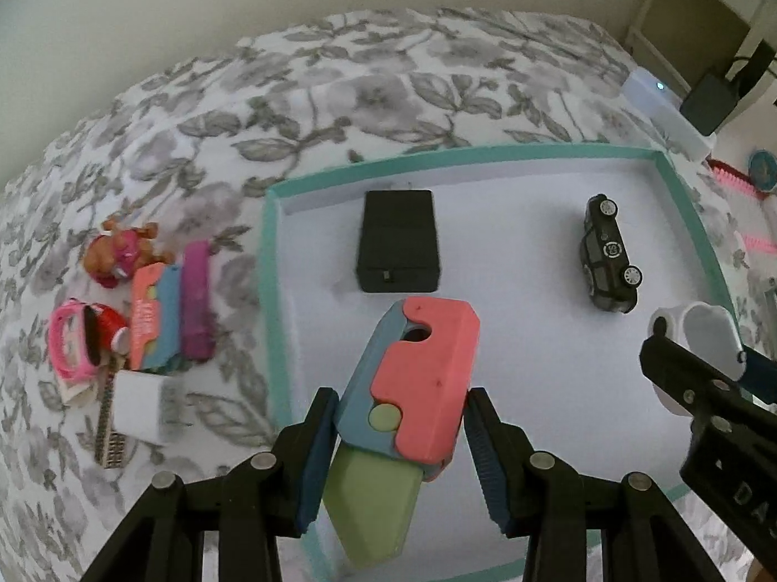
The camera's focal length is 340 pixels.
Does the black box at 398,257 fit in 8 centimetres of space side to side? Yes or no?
yes
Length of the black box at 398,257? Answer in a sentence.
It's about 5.6 centimetres long.
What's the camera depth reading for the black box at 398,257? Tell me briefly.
16.6 centimetres, roughly.
